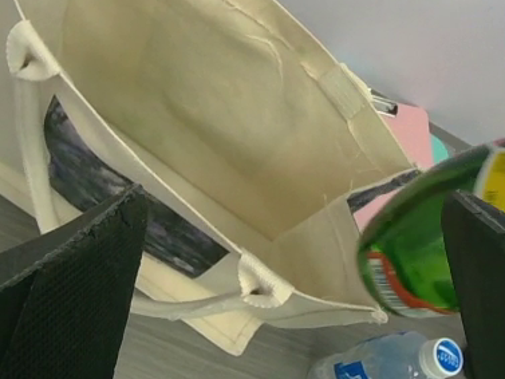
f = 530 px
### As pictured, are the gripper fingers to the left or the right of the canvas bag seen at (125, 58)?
right

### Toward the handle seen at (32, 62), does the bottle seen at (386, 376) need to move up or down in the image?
up

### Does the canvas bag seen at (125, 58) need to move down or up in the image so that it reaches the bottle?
down

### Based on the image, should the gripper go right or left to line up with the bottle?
right

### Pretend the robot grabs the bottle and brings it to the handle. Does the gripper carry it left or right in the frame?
left

